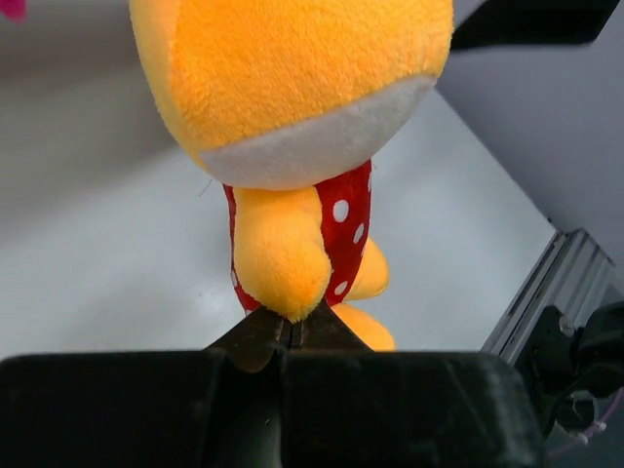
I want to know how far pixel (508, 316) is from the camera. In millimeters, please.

Roughly 531 mm.

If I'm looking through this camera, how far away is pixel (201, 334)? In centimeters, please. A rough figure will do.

Its depth is about 36 cm.

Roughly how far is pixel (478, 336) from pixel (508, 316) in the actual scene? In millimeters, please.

Looks like 71 mm.

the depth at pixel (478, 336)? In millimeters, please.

Roughly 494 mm.

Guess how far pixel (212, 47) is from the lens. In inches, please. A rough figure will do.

Approximately 3 in.

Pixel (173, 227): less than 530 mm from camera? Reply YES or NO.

YES

